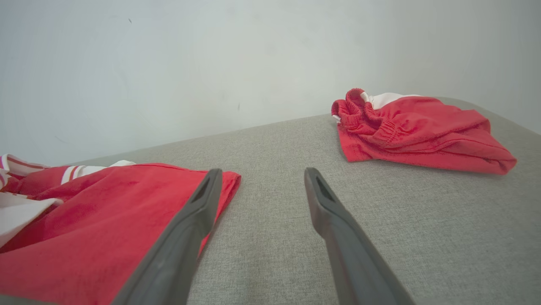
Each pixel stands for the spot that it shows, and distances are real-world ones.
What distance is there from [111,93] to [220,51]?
31.0cm

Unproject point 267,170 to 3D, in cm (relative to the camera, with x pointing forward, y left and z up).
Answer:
(26.0, 0.4, -0.2)

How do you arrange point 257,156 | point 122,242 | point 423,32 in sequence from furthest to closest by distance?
1. point 423,32
2. point 257,156
3. point 122,242

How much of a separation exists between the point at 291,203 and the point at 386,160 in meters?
0.122

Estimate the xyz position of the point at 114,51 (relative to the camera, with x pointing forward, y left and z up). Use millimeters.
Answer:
(464, 364, 275)

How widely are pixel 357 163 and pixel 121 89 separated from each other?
23.14 inches

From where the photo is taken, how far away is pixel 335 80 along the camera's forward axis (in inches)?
19.42

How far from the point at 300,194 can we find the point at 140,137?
55.7cm

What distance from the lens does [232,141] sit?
0.358 meters

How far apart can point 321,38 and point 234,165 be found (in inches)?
14.38

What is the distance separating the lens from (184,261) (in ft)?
0.217

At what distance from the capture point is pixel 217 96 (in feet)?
1.705

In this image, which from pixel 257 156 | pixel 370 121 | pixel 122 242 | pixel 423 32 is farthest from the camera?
pixel 423 32

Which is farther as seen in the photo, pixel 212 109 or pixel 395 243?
pixel 212 109

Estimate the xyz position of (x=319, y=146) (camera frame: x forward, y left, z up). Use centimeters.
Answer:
(28.4, -6.8, 3.1)

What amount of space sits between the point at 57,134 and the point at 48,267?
63.8 centimetres

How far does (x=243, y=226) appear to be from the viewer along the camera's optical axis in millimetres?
197

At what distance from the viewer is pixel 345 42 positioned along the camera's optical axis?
17.78 inches

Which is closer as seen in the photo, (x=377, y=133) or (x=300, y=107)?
(x=377, y=133)

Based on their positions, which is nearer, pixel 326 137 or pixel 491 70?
pixel 326 137

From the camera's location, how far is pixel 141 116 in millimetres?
549

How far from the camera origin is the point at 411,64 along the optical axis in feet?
1.539

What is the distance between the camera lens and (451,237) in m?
0.154
